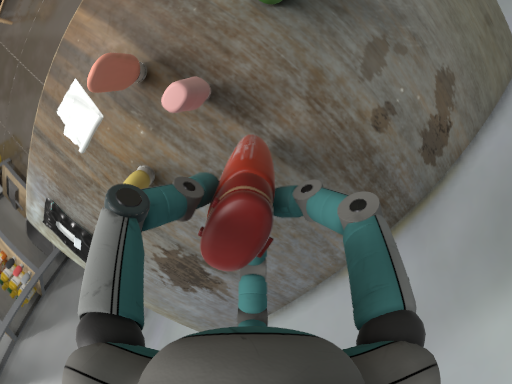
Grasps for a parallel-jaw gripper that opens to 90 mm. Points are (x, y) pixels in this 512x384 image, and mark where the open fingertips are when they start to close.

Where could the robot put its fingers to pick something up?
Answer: [[96, 100], [125, 44]]

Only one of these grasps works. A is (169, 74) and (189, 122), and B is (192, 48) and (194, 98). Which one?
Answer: A

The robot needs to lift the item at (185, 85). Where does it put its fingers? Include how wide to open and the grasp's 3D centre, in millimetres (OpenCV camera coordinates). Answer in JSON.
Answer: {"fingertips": [[183, 69], [191, 118]], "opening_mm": 52, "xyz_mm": [-69, -99, 202]}

